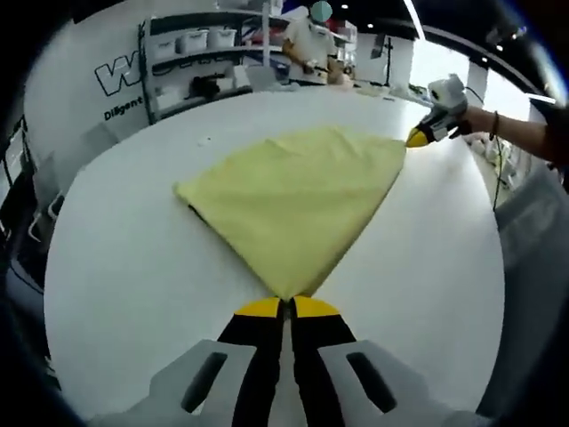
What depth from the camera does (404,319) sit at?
107mm

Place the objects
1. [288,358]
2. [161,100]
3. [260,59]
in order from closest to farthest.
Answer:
[288,358], [161,100], [260,59]

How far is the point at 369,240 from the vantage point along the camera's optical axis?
166 mm

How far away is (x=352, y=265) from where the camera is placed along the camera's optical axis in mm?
147

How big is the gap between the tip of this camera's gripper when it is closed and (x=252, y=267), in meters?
0.032

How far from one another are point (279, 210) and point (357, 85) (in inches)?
79.72

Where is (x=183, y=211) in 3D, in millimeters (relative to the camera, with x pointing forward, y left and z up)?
(201, 126, 2)

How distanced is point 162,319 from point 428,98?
4359 mm

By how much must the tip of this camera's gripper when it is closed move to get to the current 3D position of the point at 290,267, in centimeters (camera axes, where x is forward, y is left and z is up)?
(1.8, -0.4, 0.8)

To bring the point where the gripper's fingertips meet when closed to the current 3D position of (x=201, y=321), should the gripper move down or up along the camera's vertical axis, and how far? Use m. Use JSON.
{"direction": "down", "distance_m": 0.031}

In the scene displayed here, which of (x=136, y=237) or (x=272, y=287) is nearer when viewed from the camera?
(x=272, y=287)

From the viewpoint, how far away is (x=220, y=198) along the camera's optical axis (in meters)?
0.199

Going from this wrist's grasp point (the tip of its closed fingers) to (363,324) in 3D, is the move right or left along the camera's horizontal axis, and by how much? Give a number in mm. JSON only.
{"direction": "right", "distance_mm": 55}

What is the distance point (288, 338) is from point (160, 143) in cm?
53.2

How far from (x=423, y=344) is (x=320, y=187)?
0.190 m

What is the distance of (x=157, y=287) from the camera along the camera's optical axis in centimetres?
12.9

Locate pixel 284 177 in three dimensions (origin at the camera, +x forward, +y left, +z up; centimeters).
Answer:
(22.6, 0.5, 4.3)

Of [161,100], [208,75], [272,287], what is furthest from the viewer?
[208,75]

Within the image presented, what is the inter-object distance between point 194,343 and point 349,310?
0.117 meters

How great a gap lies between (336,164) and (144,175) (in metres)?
0.343

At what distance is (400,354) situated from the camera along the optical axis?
0.088 m

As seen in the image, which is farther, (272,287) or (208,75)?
(208,75)

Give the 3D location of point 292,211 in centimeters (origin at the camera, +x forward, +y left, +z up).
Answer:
(18.4, -0.3, 0.2)

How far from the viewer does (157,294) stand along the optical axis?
0.407ft

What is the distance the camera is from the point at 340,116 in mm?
495

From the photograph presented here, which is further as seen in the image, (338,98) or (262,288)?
(338,98)

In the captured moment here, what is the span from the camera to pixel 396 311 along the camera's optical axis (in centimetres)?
11.3
